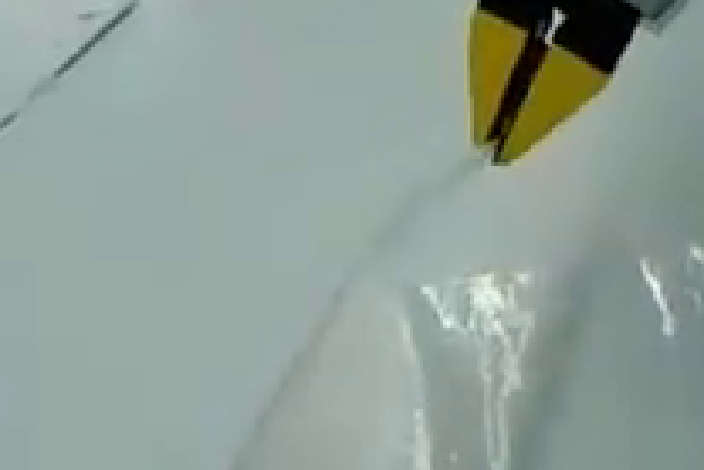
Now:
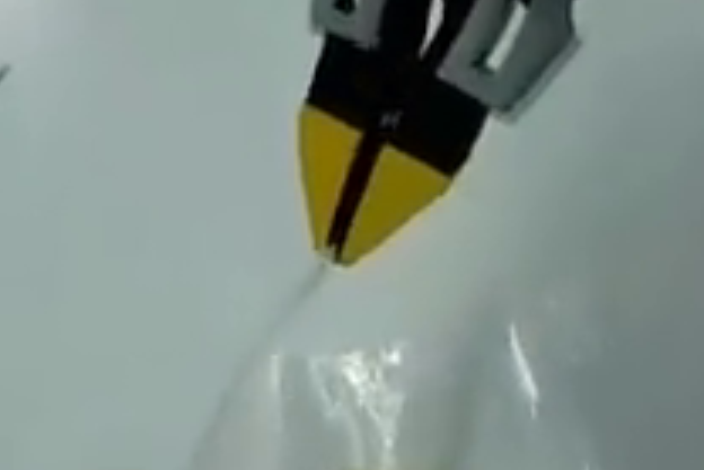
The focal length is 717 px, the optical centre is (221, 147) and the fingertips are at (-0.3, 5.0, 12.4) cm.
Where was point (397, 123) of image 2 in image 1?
[558, 27]
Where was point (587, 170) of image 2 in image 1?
out of view
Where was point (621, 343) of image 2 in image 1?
out of view
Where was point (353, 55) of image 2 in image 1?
out of view
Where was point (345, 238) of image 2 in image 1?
[508, 132]
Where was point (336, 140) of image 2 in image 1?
[504, 39]
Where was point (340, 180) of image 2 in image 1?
[505, 77]
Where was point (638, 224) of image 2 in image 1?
out of view
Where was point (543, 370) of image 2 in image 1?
[674, 304]
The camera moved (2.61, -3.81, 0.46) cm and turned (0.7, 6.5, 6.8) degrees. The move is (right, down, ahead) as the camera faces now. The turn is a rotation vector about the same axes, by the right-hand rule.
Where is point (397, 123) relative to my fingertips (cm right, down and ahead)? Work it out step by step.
In image 1: (558, 27)
Lens distortion: too large to triangulate
Depth by eye ≈ 20.1 cm
Right of the camera = (x − centre x) × depth ÷ focal length = (397 − 221) × 20.1 ÷ 717 = 4.9 cm
Down from the camera = (y − centre y) × depth ÷ focal length = (123 − 147) × 20.1 ÷ 717 = -0.7 cm
Offset = (right, down, depth) − fingertips = (4.9, -0.7, 20.1) − (-0.3, 5.0, 12.4) = (5.2, -5.7, 7.7) cm
If I closed now, would that point be between the fingertips? no
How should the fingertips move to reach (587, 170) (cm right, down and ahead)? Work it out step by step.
In image 1: out of view, so can't triangulate
Depth by eye ≈ 31.1 cm
Right of the camera ≈ 17.5 cm
Down from the camera ≈ 1.1 cm
Offset = (right, down, depth) − fingertips = (17.5, 1.1, 31.1) − (-0.3, 5.0, 12.4) = (17.8, -3.9, 18.7) cm
If I closed now, would that point be between the fingertips? no
